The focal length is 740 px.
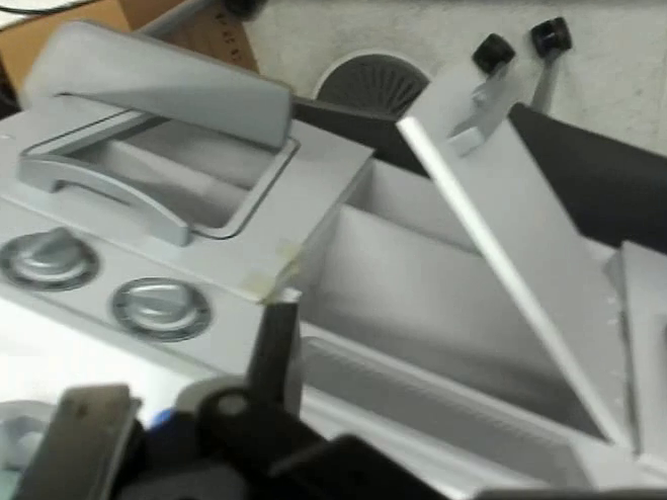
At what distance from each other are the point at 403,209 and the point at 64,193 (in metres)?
0.33

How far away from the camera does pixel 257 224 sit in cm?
55.1

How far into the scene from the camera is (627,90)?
1.10 metres

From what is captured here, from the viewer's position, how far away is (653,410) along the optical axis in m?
0.46

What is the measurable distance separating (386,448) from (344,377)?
5.1 centimetres

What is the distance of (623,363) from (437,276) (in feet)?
0.58

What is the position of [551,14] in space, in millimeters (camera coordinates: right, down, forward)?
(326, -352, 1096)

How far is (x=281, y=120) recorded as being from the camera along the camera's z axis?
574mm

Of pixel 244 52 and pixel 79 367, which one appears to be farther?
pixel 244 52

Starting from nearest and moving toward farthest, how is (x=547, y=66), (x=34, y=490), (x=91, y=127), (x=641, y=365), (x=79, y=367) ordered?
(x=34, y=490)
(x=79, y=367)
(x=641, y=365)
(x=91, y=127)
(x=547, y=66)

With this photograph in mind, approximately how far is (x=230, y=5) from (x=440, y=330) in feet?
2.59

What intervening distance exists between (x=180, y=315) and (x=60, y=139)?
9.00 inches

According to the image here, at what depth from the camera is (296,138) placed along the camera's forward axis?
69.5cm

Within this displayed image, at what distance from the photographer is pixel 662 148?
1.12 metres

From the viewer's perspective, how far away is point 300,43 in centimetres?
124.6

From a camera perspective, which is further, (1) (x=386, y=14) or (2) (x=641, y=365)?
(1) (x=386, y=14)

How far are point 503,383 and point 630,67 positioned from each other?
2.191ft

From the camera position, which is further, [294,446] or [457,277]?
[457,277]

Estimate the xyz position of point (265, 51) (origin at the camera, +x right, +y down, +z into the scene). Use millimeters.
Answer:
(-114, -339, 1272)

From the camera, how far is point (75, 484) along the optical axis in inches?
3.79

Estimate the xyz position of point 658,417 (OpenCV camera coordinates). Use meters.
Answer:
(0.203, 0.105, 0.453)

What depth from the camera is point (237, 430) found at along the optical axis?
0.11 meters

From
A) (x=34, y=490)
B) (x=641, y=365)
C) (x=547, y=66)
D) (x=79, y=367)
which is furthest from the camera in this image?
(x=547, y=66)
